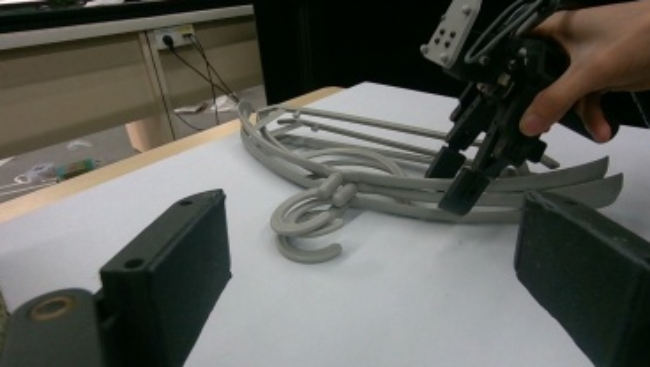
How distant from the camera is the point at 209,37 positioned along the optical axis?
1.671 meters

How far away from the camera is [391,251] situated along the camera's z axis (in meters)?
0.314

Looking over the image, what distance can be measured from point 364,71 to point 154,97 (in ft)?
2.985

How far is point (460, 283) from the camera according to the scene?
0.910 ft

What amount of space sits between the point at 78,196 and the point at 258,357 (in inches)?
12.35

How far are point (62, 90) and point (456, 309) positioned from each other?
1.643 meters

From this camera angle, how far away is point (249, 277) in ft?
0.980

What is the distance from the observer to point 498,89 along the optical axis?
274 mm

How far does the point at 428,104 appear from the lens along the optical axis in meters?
0.599

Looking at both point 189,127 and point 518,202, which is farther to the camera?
point 189,127

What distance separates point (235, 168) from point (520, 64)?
12.69 inches

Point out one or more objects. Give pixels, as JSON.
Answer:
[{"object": "hangers", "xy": [357, 172]}]

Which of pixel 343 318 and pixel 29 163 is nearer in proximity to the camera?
pixel 343 318

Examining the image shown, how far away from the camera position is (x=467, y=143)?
0.330 metres

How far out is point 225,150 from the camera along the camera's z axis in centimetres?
50.7

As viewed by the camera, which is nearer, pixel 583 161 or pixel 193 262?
pixel 193 262

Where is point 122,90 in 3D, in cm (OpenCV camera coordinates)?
(-80.8, -37.2, 156.7)

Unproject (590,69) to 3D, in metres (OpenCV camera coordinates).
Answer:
(0.172, -0.074, 0.238)
